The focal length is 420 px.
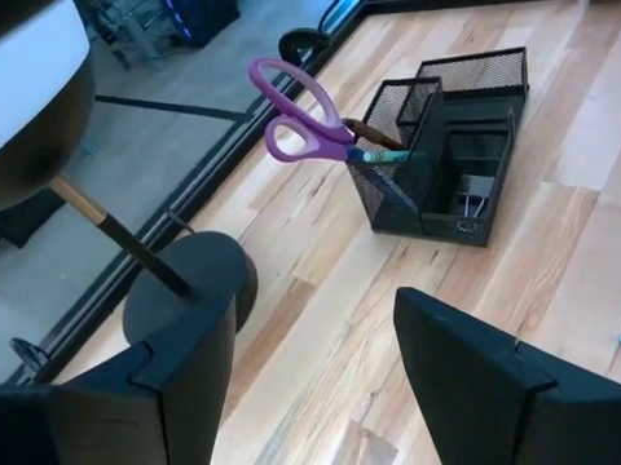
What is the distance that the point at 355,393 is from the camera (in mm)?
325

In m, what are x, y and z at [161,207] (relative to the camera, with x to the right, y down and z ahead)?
(-0.784, -0.132, 2.139)

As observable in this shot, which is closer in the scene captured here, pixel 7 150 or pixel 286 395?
pixel 7 150

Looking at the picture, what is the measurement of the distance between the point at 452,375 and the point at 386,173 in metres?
0.279

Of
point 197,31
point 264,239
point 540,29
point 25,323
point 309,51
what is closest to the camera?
point 264,239

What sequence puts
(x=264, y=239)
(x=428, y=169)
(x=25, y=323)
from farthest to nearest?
1. (x=25, y=323)
2. (x=264, y=239)
3. (x=428, y=169)

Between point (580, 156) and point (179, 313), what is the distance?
0.395 meters

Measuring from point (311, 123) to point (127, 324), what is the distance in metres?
0.281

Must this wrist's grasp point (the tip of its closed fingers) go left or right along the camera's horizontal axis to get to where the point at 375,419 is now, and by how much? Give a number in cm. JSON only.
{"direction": "right", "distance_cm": 4.5}

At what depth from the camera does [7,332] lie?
1980mm

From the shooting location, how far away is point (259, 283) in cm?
42.8

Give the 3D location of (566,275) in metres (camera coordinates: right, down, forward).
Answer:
(0.189, 0.032, 0.324)

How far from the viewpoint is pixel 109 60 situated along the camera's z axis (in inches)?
155.14

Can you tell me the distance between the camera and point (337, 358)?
347 mm

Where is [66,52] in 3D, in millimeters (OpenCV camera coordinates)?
(-144, -107, 236)

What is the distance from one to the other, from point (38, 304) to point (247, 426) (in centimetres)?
216.3

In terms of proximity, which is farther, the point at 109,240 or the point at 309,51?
the point at 109,240

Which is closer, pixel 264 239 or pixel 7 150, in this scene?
pixel 7 150

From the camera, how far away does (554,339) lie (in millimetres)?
300

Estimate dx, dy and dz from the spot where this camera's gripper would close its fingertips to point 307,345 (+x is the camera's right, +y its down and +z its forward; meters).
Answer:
(-0.005, 0.078, 0.255)

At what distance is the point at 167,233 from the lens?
1.691 feet

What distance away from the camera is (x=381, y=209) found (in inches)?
15.17

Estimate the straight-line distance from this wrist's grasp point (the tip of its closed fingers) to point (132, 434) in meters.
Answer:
0.066

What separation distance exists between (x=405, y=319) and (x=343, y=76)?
56.3cm

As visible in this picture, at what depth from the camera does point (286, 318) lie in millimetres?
390

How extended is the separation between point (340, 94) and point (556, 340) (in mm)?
408

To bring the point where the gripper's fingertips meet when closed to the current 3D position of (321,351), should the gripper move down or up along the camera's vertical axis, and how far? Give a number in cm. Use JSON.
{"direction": "down", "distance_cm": 8.2}
